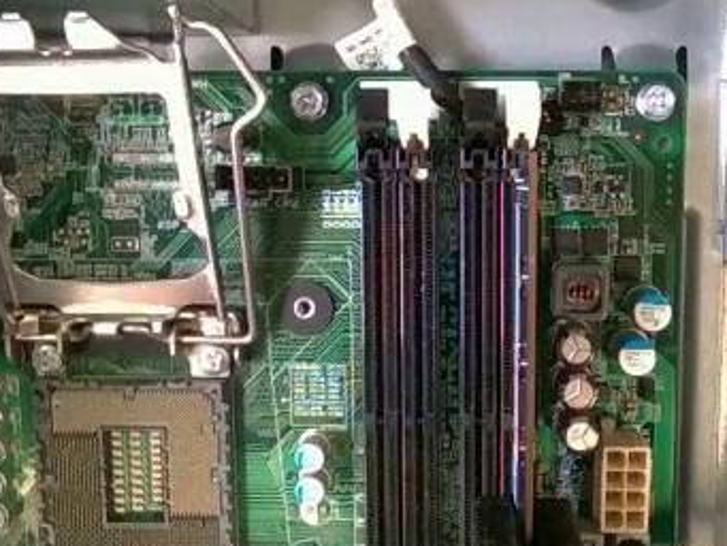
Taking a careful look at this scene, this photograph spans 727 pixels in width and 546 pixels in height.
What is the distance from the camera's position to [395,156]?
0.542 feet

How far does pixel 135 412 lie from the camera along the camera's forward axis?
0.621 feet

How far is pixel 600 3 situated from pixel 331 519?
0.419 feet

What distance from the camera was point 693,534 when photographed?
0.622 ft

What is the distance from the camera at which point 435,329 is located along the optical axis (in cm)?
17.5

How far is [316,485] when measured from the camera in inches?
7.19

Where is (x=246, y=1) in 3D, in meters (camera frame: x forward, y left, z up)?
(0.180, 0.024, 0.057)

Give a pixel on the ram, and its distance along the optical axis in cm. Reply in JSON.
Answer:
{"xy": [523, 384], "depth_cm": 16.6}

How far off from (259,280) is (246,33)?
5.3 centimetres

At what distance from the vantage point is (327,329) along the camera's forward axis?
0.602 ft

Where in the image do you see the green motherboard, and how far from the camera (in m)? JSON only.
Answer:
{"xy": [318, 425], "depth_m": 0.186}

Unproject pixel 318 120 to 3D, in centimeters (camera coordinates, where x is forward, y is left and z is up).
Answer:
(17.8, 0.9, 3.2)

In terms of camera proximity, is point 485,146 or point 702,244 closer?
point 485,146

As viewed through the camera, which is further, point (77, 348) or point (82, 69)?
point (77, 348)

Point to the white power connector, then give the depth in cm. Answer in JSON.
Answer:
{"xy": [625, 489], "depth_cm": 16.7}

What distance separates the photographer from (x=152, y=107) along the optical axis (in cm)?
18.2

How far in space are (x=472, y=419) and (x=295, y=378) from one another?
40 mm

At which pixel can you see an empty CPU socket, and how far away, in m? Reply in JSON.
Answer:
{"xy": [135, 478], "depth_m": 0.192}

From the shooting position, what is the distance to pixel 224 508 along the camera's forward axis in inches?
7.42

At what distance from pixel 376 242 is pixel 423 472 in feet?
0.16
